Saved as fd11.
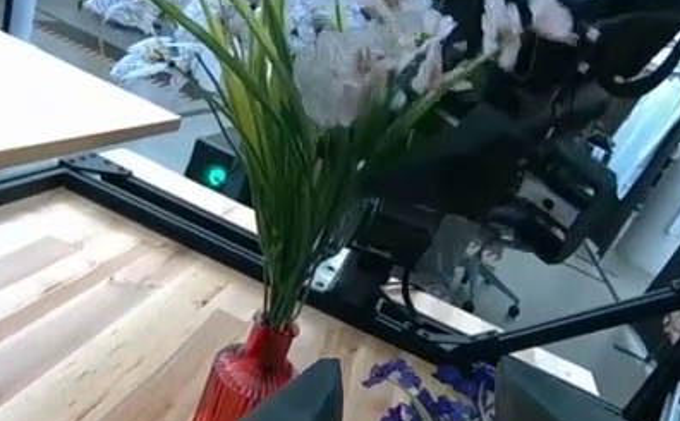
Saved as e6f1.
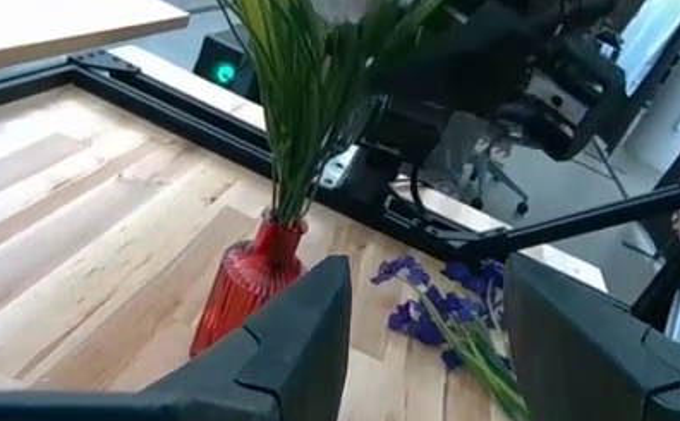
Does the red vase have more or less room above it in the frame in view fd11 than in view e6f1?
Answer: More.
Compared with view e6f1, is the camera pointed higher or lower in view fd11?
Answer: Higher.
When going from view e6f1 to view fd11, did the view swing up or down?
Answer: Up.
